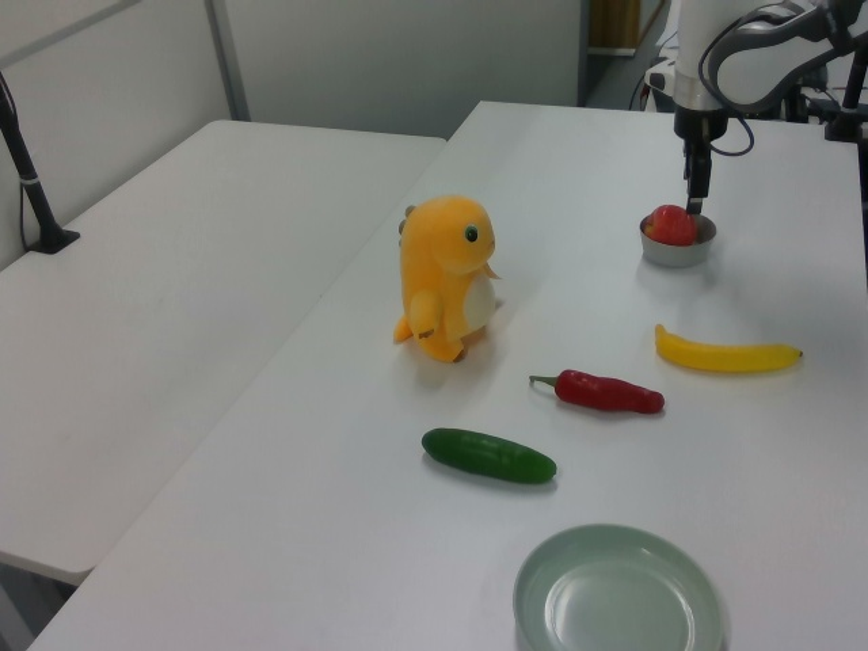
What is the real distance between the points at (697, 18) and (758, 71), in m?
0.137
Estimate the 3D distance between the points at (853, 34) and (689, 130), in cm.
28.9
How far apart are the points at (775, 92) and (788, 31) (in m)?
0.072
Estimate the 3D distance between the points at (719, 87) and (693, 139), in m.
0.173
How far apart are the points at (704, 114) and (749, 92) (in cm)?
19.0
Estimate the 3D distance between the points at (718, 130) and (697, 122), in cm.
3.5
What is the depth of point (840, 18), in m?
0.906
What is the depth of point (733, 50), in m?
0.985
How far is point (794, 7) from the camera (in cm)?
102.2
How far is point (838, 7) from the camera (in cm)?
90.2
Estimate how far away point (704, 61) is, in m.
1.097
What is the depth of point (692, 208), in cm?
124.1
